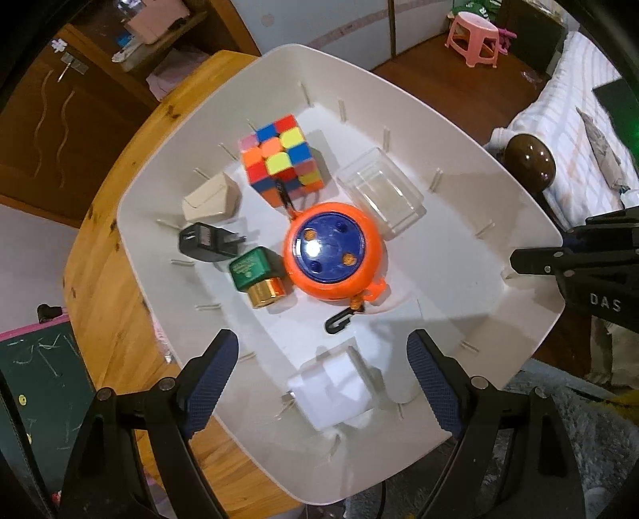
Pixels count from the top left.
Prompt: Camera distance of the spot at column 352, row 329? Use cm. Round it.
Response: 20 cm

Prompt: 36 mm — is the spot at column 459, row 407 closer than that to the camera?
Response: No

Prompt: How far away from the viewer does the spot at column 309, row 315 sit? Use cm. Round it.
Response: 21 cm

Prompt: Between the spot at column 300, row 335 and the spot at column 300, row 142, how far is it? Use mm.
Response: 163 mm

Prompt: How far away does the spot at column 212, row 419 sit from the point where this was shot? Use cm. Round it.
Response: 22 cm

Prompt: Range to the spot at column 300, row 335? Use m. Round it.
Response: 0.21 m

